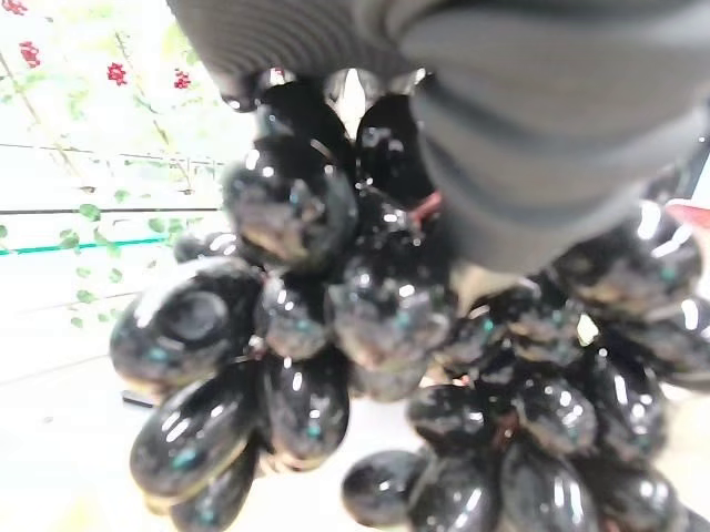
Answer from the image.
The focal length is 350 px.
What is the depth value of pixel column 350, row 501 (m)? 0.09
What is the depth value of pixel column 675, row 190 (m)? 0.07
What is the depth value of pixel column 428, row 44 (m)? 0.04
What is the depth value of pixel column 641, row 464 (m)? 0.07
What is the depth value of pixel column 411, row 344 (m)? 0.06
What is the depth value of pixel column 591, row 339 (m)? 0.08
